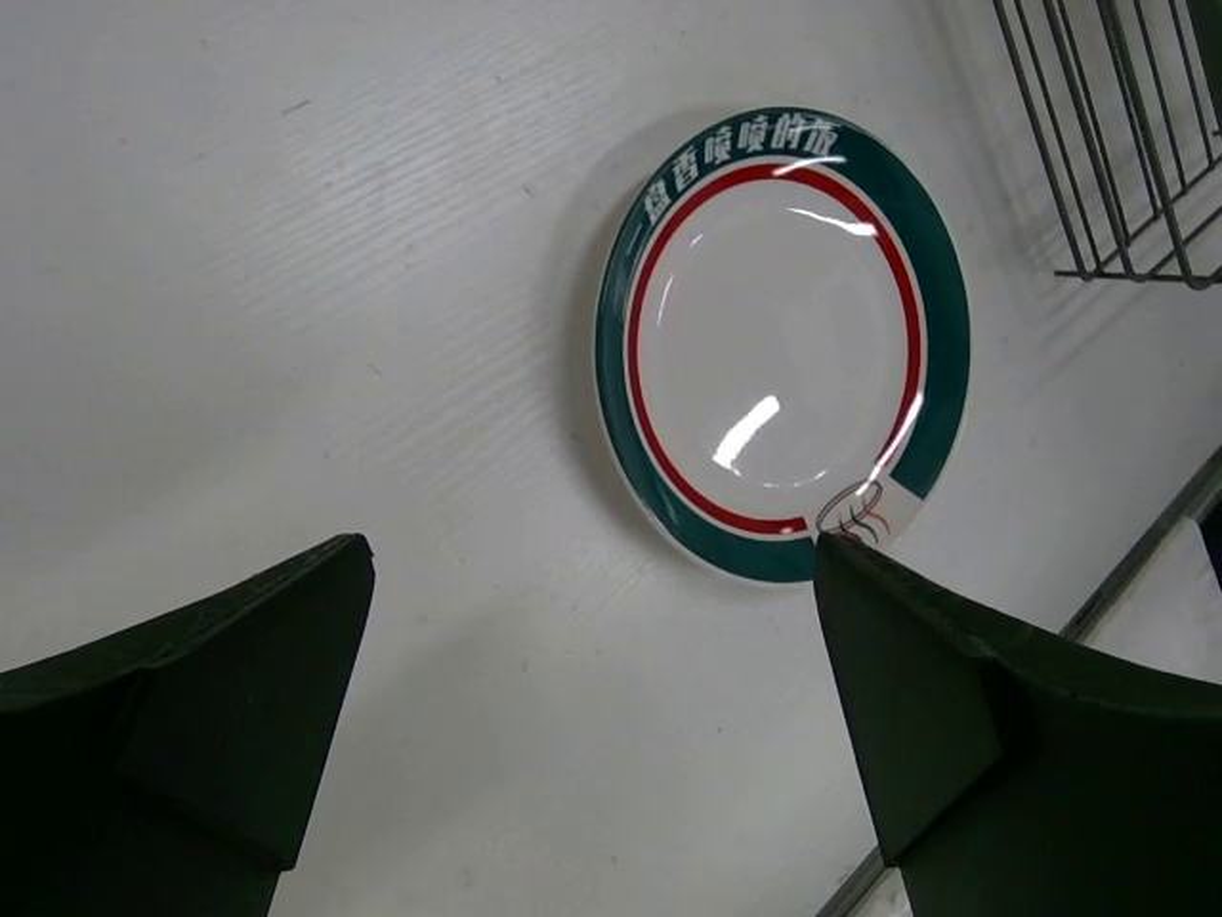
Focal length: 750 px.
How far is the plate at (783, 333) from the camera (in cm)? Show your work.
Physical size ≈ 19.2 cm
Edges: (781, 109), (781, 581)
Size in the image = 581 − 109 = 472 px
Depth = focal length × physical size / size in the image = 750 × 19.2 / 472 = 30.5 cm
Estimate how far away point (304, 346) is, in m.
0.247
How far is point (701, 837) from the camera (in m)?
0.338
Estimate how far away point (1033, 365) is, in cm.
40.7
